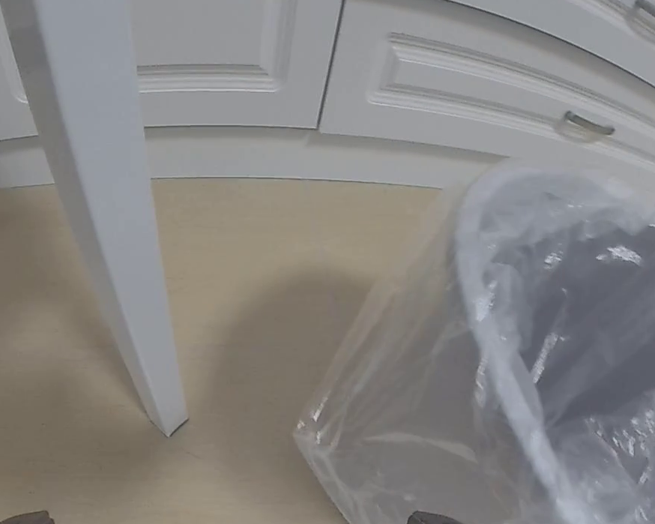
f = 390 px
> Estimate the distance from the camera to the surface at (306, 343). In mm, please. Tell me briefly.
About 382 millimetres.
> What's the depth of the surface at (421, 117) in this frame in mm? Tell me briefly.
Somewhere near 498 millimetres.
> Compute the depth of the surface at (147, 61) in camera coordinates. In mm, please. Answer in a sentence.
I'd estimate 366 millimetres.
